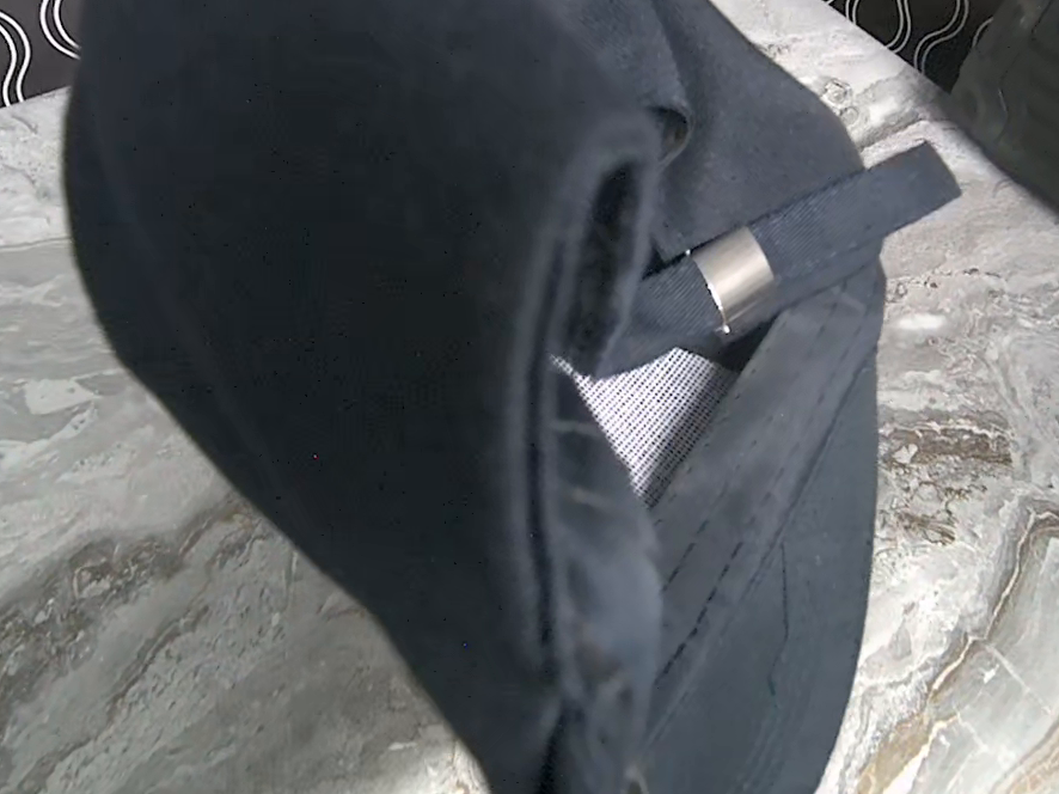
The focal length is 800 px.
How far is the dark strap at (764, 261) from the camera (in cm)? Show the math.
Physical size ≈ 2.0 cm
Edges: (747, 226), (787, 305)
Size in the image = sqrt((787 - 747)^2 + (305 - 226)^2) = 89 px
Depth = focal length * physical size / size in the image = 800 * 2.0 / 89 = 18.0 cm
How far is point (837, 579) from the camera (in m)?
0.187
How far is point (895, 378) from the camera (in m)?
0.479
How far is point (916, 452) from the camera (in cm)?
45.2
